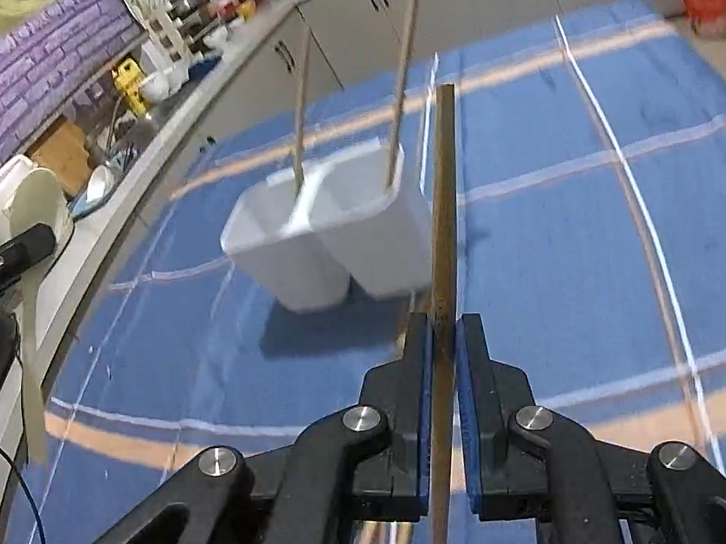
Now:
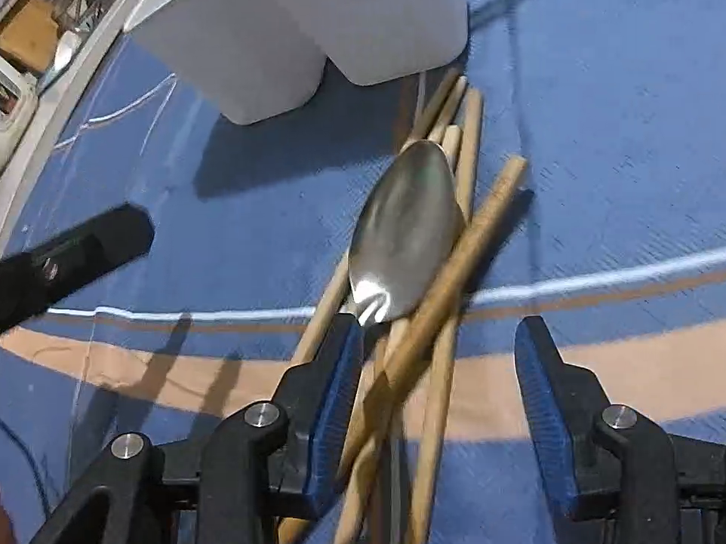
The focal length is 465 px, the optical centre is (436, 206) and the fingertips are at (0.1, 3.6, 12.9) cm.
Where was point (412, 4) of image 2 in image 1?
[407, 258]
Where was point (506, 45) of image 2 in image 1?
[463, 274]
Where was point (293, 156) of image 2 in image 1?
[330, 338]
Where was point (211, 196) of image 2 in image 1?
[273, 358]
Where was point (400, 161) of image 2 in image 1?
[399, 353]
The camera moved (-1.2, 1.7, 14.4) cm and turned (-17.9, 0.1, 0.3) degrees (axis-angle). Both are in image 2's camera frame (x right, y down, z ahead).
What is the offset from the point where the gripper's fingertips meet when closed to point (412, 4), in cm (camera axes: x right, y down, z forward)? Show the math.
Same point in image 1: (407, 258)
Lens distortion: too large to triangulate
Estimated depth ≈ 17.6 cm
Right of the camera ≈ -1.0 cm
Down from the camera ≈ -8.2 cm
Offset = (right, down, depth) − fingertips = (-1.0, -8.2, 17.6) − (0.1, 3.6, 12.9) = (-1.1, -11.8, 4.7) cm
Would closing now pinch that exact spot? no
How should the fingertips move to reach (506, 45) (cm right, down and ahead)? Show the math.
Same point in image 1: (463, 274)
Lens distortion: too large to triangulate
Estimated depth ≈ 20.0 cm
Right of the camera ≈ 3.2 cm
Down from the camera ≈ -7.3 cm
Offset = (right, down, depth) − fingertips = (3.2, -7.3, 20.0) − (0.1, 3.6, 12.9) = (3.1, -10.9, 7.1) cm
Would closing now pinch that exact spot? no
